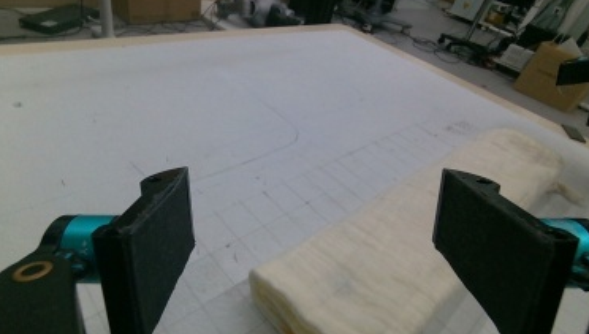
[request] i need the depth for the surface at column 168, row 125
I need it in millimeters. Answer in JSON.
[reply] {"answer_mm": 275}
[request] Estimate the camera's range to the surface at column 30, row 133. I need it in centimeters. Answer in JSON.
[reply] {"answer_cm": 23}
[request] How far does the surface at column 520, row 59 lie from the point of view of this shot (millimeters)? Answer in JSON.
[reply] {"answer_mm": 2898}
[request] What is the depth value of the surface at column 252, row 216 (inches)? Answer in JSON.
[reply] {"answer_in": 9}
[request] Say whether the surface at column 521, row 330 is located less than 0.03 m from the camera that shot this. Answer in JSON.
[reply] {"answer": false}
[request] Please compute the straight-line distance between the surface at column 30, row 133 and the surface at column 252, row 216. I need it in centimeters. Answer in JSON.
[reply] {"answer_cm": 17}
